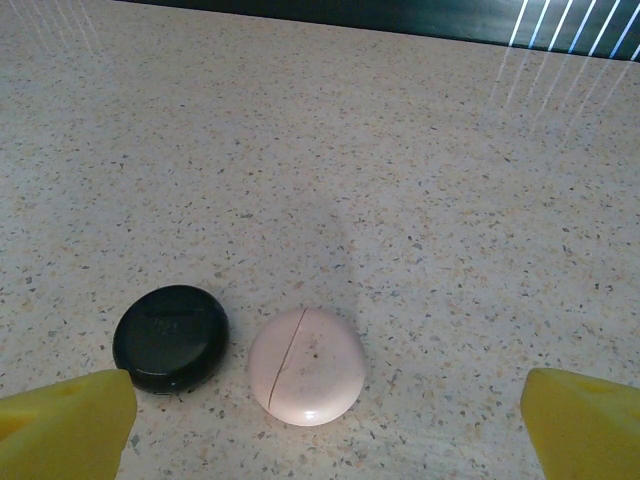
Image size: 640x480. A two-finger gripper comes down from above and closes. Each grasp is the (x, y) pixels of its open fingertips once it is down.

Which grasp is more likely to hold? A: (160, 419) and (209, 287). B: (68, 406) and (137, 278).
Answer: A

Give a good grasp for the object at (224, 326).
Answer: [[102, 394], [244, 301]]

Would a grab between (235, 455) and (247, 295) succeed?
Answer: No

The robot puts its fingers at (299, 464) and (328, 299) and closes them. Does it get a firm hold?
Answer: Yes

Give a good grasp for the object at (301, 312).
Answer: [[301, 460], [314, 299]]

